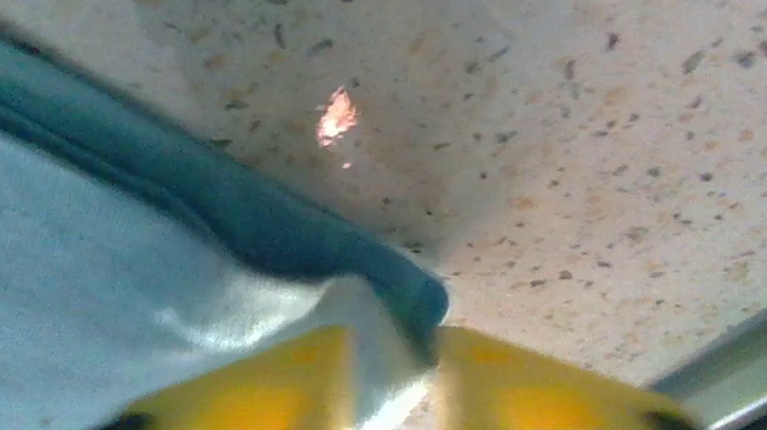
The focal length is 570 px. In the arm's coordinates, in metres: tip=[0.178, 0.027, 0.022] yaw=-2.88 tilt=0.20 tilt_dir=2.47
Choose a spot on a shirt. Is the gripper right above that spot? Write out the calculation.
Shirt: at (55, 255)
Spot straight below the gripper: (386, 297)
Offset right in the picture ≈ -0.052 m
Offset up in the picture ≈ 0.018 m
Picture right, in the arm's axes = (cos(yaw), sin(yaw)) = (cos(-2.88), sin(-2.88)) = (-0.966, -0.259)
Picture up, in the arm's axes = (-sin(yaw), cos(yaw)) = (0.259, -0.966)
Move = offset right × picture right + offset up × picture up = -0.052 × (-0.966, -0.259) + 0.018 × (0.259, -0.966) = (0.055, -0.004) m
New position = tip + move = (0.178, 0.027) + (0.055, -0.004) = (0.233, 0.023) m
Distance to move = √(0.055² + (-0.004)²) = 0.055 m
Lined up (within 0.02 m)? 0.055 ≥ 0.02, so no
